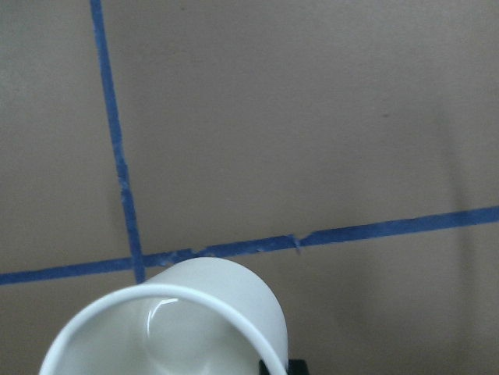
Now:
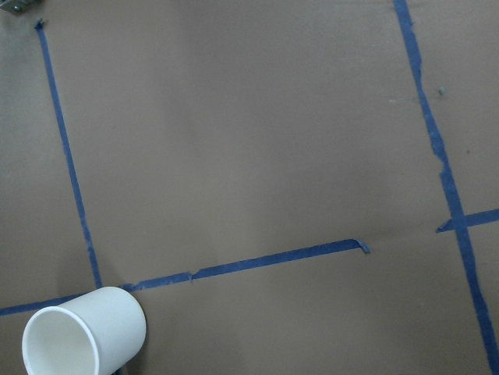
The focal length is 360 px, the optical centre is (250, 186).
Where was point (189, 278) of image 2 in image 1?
[296, 244]
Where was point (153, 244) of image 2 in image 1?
[235, 190]
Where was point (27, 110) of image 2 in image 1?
out of view
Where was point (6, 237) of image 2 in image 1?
out of view
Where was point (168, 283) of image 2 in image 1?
[255, 250]
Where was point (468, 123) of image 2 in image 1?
out of view
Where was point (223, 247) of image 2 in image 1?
[357, 199]
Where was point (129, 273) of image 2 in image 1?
[190, 233]
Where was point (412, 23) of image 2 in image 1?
out of view
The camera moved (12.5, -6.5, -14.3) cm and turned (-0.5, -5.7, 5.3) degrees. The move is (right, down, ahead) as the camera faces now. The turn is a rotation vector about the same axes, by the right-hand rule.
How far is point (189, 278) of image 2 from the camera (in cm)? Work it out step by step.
Match in image 1: (296, 244)
Lens distortion: small
Corrected for the turn = (296, 244) rotated by (0.5, 5.7, -5.3) degrees = (338, 236)
Parallax in x = 338 - 189 = 149 px
Pixels from centre = 338 - 250 = 88 px
Depth = (focal length · move right - pixels from centre · move ahead) / parallax = (360 · 12.5 - 88 · (-14.3)) / 149 = (4500 - (-1258.4)) / 149 = 5758.4 / 149 = 38.6 cm
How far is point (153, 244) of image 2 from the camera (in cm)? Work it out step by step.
Match in image 1: (235, 190)
Lens distortion: small
Corrected for the turn = (235, 190) rotated by (0.5, 5.7, -5.3) degrees = (271, 187)
Parallax in x = 271 - 153 = 118 px
Pixels from centre = 271 - 250 = 21 px
Depth = (focal length · move right - pixels from centre · move ahead) / parallax = (360 · 12.5 - 21 · (-14.3)) / 118 = (4500 - (-300.3)) / 118 = 4800.3 / 118 = 40.7 cm
